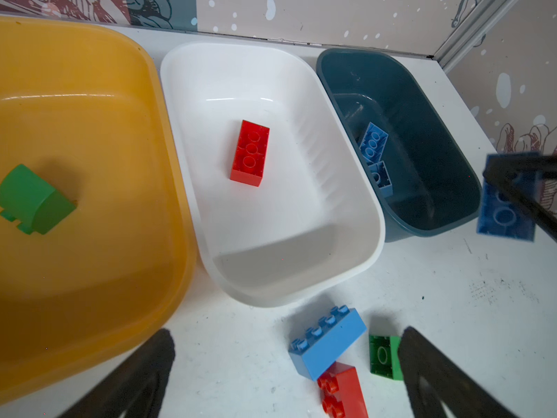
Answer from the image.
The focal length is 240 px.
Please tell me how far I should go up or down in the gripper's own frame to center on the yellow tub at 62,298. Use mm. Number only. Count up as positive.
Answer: -48
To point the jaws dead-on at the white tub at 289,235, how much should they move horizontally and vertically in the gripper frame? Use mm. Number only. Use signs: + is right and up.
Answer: (8, -53)
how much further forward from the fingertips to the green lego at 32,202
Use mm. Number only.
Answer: 90
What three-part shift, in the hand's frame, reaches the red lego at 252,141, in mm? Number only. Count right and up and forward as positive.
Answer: (-32, 30, 195)
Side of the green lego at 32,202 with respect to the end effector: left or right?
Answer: left
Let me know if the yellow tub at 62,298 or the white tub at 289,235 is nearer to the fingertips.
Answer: white tub
